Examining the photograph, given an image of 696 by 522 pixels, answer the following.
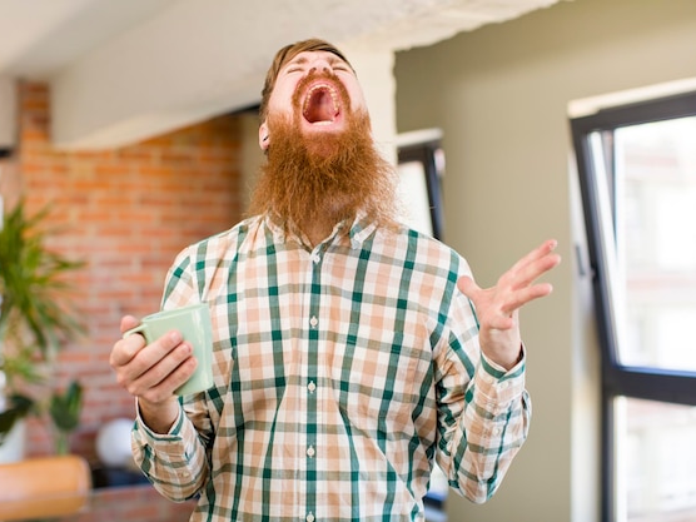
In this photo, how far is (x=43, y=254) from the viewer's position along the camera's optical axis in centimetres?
561

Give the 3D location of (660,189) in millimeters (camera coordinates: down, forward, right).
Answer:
(-234, 3314, 1024)

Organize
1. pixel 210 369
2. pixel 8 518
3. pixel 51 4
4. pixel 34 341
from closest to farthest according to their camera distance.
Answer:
1. pixel 210 369
2. pixel 8 518
3. pixel 51 4
4. pixel 34 341

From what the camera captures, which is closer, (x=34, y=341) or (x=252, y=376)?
(x=252, y=376)

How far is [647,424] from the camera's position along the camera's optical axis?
3.40 meters

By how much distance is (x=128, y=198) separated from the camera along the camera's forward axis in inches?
242

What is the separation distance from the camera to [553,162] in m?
3.38

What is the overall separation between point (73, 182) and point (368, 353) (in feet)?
16.1

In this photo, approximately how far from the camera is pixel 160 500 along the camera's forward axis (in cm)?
336

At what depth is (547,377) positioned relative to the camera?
341cm

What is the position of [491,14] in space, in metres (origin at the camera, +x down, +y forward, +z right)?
(-0.68, 2.80, 0.40)

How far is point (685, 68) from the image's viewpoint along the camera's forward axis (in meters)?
2.84

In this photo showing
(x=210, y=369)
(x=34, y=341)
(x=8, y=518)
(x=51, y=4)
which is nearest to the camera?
(x=210, y=369)

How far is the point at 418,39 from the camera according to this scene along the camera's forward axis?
3076 millimetres

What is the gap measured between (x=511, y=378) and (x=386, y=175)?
1.45 feet

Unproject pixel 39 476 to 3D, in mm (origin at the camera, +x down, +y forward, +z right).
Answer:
(807, 3775, -1157)

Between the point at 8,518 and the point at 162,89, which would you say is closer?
the point at 8,518

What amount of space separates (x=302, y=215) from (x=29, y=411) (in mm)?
4183

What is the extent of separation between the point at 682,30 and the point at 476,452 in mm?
1910

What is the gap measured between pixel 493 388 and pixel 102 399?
16.6 ft

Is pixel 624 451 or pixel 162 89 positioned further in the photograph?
pixel 162 89

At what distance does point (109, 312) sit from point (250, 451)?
4.83 metres

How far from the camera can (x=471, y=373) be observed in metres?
1.42
